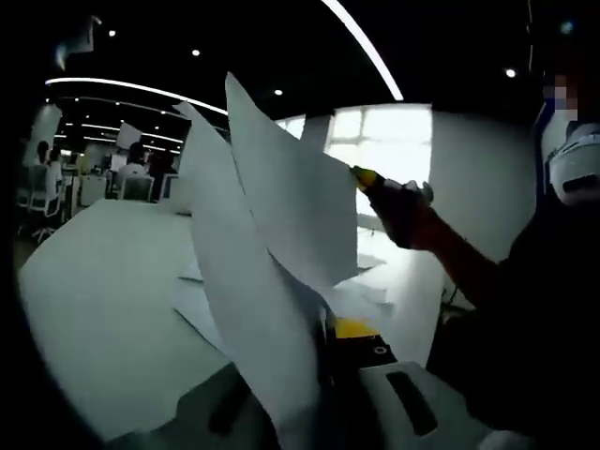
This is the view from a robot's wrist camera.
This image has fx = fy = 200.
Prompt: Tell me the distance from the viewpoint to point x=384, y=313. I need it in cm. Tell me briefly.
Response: Measured from the camera, point x=384, y=313 is 25.4 centimetres away.

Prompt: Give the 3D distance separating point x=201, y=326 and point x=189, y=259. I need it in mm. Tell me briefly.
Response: From point x=201, y=326 to point x=189, y=259 it is 188 millimetres.

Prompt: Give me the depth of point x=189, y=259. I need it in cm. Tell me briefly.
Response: Along the camera's viewing axis, point x=189, y=259 is 29.0 centimetres out.

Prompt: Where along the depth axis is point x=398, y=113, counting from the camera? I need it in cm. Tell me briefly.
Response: Relative to the camera, point x=398, y=113 sits at a depth of 249.6 centimetres.

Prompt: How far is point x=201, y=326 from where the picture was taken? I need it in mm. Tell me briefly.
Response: The distance from the camera to point x=201, y=326 is 144 millimetres.

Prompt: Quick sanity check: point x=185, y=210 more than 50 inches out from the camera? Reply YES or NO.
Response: NO

